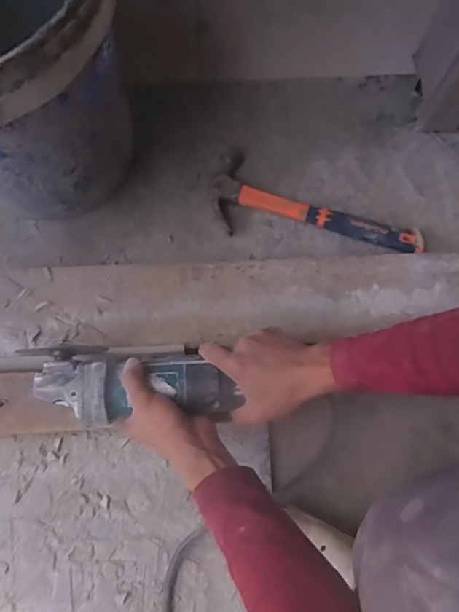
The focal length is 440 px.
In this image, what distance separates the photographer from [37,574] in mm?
539

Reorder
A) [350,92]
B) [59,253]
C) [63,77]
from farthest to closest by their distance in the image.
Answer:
[350,92], [59,253], [63,77]

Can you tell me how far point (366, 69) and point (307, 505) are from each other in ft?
2.272

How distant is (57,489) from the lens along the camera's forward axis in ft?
1.864

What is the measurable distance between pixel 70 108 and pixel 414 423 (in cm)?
58.2

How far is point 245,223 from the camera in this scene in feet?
2.218

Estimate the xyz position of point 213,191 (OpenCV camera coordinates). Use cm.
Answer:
(-2.4, -17.0, 66.0)

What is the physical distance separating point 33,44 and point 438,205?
1.929 ft

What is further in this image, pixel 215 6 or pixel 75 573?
pixel 215 6

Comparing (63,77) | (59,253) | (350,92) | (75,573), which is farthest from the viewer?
(350,92)

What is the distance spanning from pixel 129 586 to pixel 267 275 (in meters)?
0.422

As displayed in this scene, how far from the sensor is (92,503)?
56.5 centimetres

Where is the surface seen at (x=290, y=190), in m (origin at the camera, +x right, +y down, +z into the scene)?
(0.096, -0.182, 0.695)

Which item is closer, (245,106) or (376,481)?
(376,481)

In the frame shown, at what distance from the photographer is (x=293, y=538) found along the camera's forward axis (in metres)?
0.389

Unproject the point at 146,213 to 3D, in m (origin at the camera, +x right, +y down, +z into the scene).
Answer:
(-0.126, -0.140, 0.673)

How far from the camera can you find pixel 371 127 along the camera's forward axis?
728 mm

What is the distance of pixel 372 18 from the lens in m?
0.792

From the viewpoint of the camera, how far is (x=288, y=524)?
40.0cm

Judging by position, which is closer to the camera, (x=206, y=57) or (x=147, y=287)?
(x=147, y=287)

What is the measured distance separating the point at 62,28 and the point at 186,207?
326 millimetres

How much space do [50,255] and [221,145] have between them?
1.034 feet

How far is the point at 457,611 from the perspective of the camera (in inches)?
7.10
